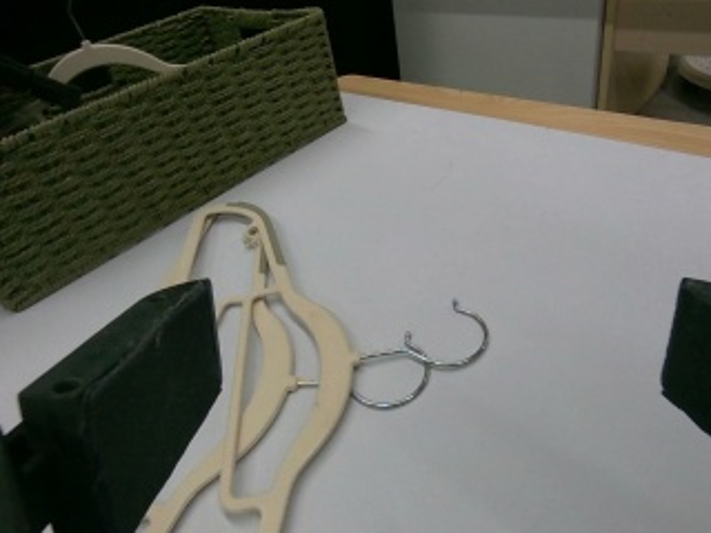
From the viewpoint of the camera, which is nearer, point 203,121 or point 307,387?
point 307,387

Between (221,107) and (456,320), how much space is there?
0.306 meters

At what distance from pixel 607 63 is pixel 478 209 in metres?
1.262

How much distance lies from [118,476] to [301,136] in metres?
0.491

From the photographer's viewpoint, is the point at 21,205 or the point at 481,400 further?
the point at 21,205

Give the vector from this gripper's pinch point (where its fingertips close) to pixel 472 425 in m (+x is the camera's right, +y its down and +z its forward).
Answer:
(0.041, 0.074, 0.129)

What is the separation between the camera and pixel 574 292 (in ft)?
0.951

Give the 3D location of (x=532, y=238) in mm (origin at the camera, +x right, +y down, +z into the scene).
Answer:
(127, -20, 337)

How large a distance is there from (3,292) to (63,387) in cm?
40.9

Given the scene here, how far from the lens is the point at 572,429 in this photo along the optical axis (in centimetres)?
22.4

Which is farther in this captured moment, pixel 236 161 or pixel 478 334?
pixel 236 161

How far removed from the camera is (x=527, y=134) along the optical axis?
17.88 inches

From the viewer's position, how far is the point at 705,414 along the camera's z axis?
0.079 metres

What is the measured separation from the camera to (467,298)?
12.11 inches

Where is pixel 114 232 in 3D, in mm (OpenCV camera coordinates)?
(-207, -30, 434)

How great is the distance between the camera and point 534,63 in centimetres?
145.9

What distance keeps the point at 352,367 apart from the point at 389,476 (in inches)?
2.72

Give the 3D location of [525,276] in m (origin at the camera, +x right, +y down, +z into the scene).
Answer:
(0.112, 0.007, 0.310)

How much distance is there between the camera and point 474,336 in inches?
11.14

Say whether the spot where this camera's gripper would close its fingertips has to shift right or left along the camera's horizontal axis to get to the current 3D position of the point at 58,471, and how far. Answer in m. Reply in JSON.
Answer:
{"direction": "left", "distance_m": 0.054}

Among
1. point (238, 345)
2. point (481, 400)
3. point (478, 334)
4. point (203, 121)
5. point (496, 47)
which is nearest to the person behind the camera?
point (481, 400)

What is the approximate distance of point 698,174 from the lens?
348 millimetres

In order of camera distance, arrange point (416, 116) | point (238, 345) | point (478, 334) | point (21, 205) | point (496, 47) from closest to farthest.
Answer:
1. point (478, 334)
2. point (238, 345)
3. point (21, 205)
4. point (416, 116)
5. point (496, 47)

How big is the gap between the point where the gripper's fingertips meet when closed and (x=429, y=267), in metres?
0.231

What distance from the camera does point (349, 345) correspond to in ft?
0.988

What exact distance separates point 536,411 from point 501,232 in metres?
0.153

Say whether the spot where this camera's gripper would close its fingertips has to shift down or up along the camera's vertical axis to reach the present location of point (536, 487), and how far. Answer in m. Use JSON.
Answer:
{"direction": "down", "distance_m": 0.093}
